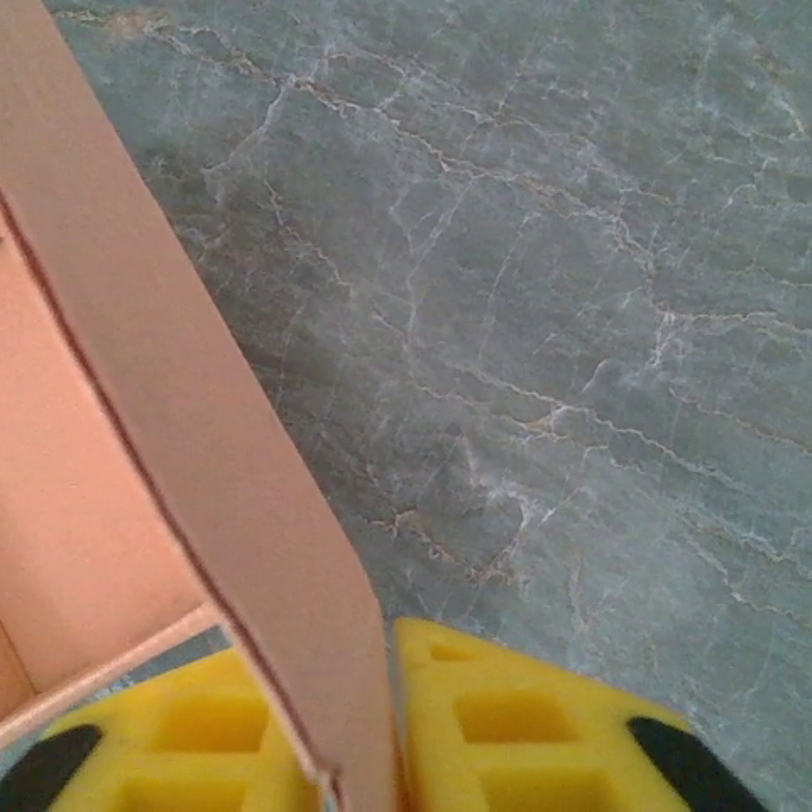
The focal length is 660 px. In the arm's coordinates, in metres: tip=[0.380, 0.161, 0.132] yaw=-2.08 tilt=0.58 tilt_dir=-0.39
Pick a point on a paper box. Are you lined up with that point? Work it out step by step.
Paper box: at (63, 482)
Spot straight below the gripper: (388, 557)
Gap right in the image ≈ -0.106 m
Gap up in the image ≈ 0.023 m
Image right, in the arm's axes = (cos(yaw), sin(yaw)) = (cos(-2.08), sin(-2.08)) = (-0.487, -0.873)
Image up, in the arm's axes = (-sin(yaw), cos(yaw)) = (0.873, -0.487)
Move = gap right · image right + gap up · image up = -0.106 · (-0.487, -0.873) + 0.023 · (0.873, -0.487) = (0.072, 0.081) m
Target = tip + move = (0.380, 0.161) + (0.072, 0.081) = (0.452, 0.242) m
Length of the move = √(0.072² + 0.081²) = 0.108 m
Lined up (within 0.02 m)? 0.108 ≥ 0.02, so no
